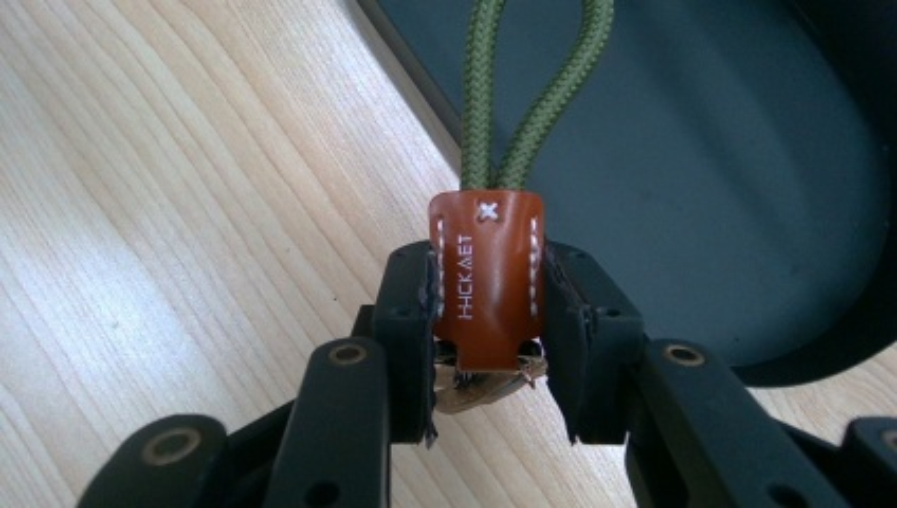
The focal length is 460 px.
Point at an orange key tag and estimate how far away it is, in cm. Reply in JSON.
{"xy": [487, 233], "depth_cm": 9.1}
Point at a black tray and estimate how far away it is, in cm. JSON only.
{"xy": [711, 178], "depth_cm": 18.5}
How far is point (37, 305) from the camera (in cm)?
17.6
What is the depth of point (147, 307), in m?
0.177
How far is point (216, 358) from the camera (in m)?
0.176
